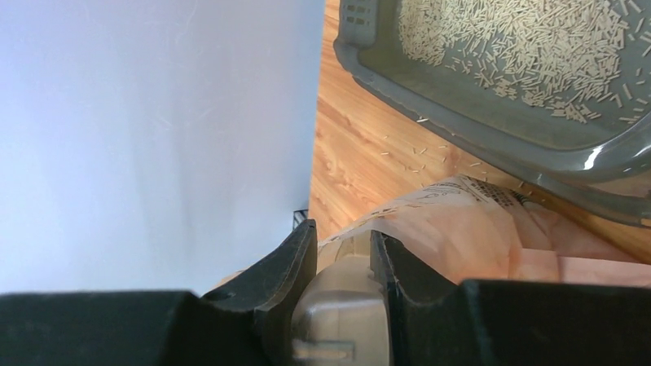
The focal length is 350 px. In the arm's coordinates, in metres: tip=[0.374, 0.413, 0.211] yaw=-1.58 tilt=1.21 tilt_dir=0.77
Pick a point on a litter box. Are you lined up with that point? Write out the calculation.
Litter box: pixel (610, 163)
Where the gripper would land if it went straight down: (583, 190)
Gap right in the picture ≈ 0.070 m
Gap up in the picture ≈ 0.029 m
Picture right, in the arm's axes = (cos(yaw), sin(yaw)) = (cos(-1.58), sin(-1.58)) = (-0.009, -1.000)
Picture up, in the arm's axes = (-sin(yaw), cos(yaw)) = (1.000, -0.009)
Move = gap right × picture right + gap up × picture up = 0.070 × (-0.009, -1.000) + 0.029 × (1.000, -0.009) = (0.028, -0.070) m
New position = tip + move = (0.374, 0.413) + (0.028, -0.070) = (0.402, 0.343) m
Distance to move = √(0.028² + (-0.070)²) = 0.075 m
Lined up (within 0.02 m)? 0.075 ≥ 0.02, so no
